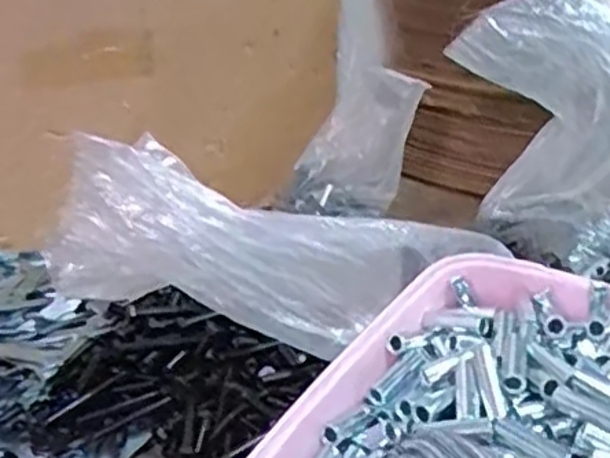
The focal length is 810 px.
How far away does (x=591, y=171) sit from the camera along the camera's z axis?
40.83 inches

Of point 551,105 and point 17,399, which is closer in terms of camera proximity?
point 17,399

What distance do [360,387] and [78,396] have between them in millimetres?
240

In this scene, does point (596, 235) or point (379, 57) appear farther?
point (379, 57)

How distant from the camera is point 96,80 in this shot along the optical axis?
102.6cm

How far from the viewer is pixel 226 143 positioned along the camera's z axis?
120.2cm

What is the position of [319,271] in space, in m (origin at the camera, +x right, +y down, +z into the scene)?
(0.011, 0.034, 0.644)

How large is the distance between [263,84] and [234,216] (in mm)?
694

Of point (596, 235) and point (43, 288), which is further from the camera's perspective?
point (596, 235)

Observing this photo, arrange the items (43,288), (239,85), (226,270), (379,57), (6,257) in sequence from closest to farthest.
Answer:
(226,270), (43,288), (6,257), (239,85), (379,57)

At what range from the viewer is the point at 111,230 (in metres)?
0.619

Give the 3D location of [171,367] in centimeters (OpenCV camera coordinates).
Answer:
(-11.0, 11.4, 67.8)

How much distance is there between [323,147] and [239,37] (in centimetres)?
20.7

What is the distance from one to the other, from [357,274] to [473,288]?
95 mm

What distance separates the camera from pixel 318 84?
4.349 feet

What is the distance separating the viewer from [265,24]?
1.245m

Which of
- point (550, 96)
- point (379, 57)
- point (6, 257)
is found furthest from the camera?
point (379, 57)

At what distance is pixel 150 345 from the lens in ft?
2.249

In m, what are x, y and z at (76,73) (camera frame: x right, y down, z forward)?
(-0.281, -0.191, 1.003)

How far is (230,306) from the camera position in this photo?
2.087 feet

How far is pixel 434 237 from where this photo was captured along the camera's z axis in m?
0.714

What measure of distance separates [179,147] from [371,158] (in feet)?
0.974

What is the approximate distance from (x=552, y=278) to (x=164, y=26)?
0.681 metres
